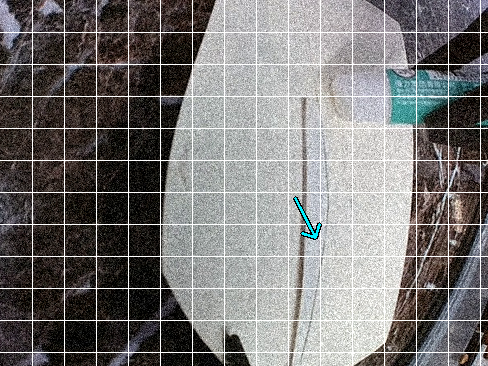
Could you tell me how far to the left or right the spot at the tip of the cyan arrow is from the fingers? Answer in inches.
right: 1.5 in

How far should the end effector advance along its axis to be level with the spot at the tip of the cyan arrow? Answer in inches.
1.3 in

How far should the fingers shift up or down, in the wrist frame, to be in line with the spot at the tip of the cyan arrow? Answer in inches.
up: 1.0 in

